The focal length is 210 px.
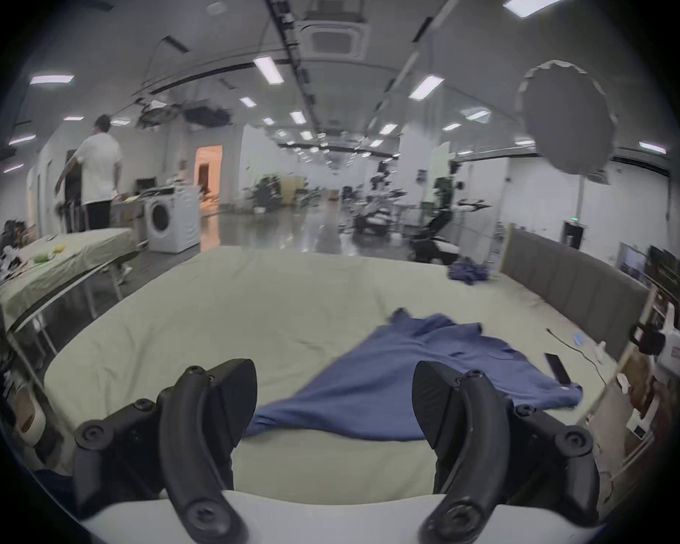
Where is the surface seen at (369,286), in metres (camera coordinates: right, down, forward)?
(0.118, 0.058, 0.830)

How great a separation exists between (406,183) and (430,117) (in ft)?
8.026

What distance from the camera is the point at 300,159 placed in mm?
6949

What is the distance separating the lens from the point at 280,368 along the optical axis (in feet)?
1.273

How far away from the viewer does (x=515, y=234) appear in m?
1.114

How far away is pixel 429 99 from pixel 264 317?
24.896ft

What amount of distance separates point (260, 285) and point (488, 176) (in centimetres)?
352.7

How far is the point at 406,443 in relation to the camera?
253mm

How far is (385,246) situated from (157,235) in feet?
11.601

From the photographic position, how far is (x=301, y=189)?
6.952 metres

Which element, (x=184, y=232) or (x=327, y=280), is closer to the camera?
(x=327, y=280)

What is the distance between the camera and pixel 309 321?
0.560 m

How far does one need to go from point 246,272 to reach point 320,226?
4026 mm

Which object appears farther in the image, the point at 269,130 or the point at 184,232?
the point at 269,130

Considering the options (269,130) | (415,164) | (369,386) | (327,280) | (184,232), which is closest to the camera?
(369,386)

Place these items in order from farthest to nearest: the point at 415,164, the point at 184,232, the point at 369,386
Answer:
1. the point at 415,164
2. the point at 184,232
3. the point at 369,386

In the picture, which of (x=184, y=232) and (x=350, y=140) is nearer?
(x=184, y=232)

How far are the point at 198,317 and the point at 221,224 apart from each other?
448.4 cm

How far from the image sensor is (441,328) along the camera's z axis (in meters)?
0.550

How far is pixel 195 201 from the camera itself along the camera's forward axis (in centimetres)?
230.6

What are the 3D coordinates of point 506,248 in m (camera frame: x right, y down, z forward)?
(1.214, -0.169, 1.198)

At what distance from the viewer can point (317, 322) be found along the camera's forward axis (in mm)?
560

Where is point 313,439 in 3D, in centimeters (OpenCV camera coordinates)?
(-4.0, 26.1, 25.6)
